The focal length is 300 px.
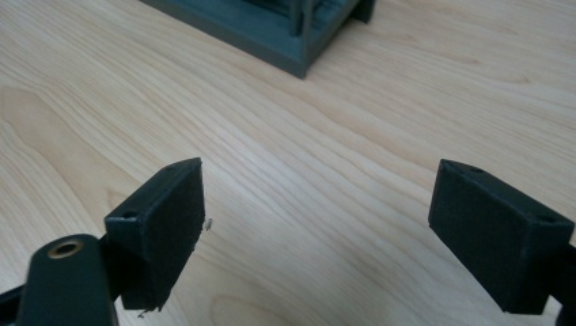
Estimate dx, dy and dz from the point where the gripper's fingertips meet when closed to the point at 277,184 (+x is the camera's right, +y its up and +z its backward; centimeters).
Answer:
(-1.4, -0.4, -3.6)

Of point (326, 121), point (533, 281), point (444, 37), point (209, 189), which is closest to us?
point (533, 281)

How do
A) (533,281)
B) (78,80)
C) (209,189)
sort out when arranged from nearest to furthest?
(533,281) < (209,189) < (78,80)

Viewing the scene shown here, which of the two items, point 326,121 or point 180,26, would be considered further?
point 180,26

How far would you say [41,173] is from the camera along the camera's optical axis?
153 millimetres

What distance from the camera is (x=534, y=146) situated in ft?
0.532

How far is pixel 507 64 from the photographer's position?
8.12 inches

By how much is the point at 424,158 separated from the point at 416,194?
25 mm

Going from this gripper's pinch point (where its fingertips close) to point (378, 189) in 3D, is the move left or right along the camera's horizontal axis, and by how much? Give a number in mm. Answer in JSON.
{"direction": "right", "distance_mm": 36}

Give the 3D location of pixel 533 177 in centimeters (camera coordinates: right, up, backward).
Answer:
(12.6, -0.7, -15.0)

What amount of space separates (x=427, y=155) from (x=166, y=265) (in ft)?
0.457

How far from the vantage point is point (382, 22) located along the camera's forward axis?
0.241 meters

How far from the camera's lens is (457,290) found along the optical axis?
11.8 cm

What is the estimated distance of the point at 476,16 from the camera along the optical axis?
24.7 cm

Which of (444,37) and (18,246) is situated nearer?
(18,246)

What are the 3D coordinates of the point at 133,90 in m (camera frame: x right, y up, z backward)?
(-0.100, 0.047, -0.191)

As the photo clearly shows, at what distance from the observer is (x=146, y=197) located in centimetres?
6.8

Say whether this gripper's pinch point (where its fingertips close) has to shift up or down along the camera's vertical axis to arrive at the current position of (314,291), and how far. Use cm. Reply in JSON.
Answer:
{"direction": "down", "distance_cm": 4.5}

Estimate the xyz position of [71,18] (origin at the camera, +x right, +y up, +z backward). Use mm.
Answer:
(-183, 122, -248)

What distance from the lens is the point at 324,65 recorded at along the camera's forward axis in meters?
0.205

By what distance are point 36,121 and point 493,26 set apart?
33.6cm

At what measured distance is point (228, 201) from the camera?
142 mm

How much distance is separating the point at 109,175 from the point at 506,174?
0.670 feet

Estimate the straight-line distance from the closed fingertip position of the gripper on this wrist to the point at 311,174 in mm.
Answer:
39

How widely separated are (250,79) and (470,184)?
6.05 inches

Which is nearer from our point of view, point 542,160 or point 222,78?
point 542,160
